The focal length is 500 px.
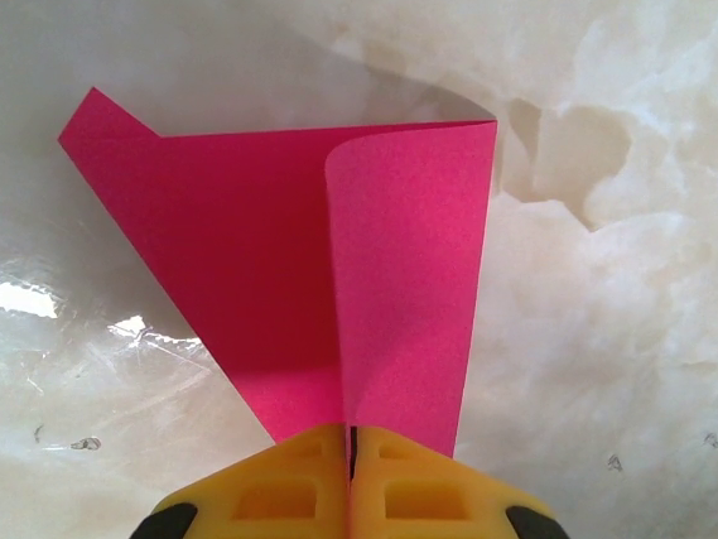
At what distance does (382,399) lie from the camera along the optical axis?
128mm

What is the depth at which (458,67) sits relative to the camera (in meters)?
0.102

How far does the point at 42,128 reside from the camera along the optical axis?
8.1 cm

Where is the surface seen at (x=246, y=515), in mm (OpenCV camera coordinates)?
(-16, 34, 68)

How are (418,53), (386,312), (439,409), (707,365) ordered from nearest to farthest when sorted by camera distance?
(418,53) → (386,312) → (439,409) → (707,365)

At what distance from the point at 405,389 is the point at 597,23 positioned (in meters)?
0.096

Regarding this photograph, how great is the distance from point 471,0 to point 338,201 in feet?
0.154

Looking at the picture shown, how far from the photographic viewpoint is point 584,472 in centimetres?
18.5

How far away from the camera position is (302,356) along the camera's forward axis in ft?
0.375

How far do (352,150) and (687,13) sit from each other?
87 mm

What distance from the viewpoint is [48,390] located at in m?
0.100

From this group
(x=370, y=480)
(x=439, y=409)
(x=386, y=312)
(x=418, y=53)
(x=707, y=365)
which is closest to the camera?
(x=370, y=480)

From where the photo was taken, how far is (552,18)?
0.104 m

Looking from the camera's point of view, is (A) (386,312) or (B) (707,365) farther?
(B) (707,365)

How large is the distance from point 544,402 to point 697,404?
79 millimetres

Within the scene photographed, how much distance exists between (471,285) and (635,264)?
5.7 cm

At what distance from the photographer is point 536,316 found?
14.0cm

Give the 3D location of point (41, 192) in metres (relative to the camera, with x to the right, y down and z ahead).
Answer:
(-0.055, -0.013, 0.084)

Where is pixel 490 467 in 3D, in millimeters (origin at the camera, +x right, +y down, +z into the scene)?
(43, 65, 163)

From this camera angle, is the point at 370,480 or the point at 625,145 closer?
the point at 370,480

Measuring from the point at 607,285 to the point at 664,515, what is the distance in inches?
5.73

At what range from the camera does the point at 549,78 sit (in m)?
0.110

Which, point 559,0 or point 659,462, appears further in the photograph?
point 659,462
